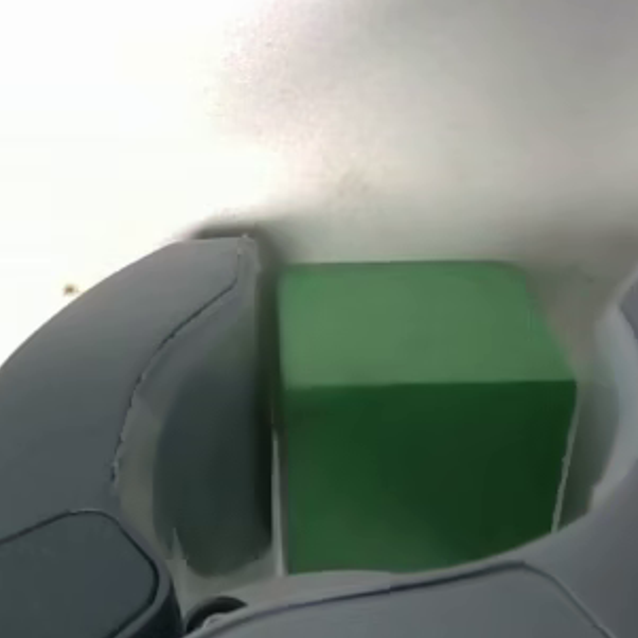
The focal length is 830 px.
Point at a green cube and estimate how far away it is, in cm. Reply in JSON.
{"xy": [427, 374], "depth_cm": 11.2}
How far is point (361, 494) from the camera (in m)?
0.118
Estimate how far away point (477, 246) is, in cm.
14.3
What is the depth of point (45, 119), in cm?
13.3
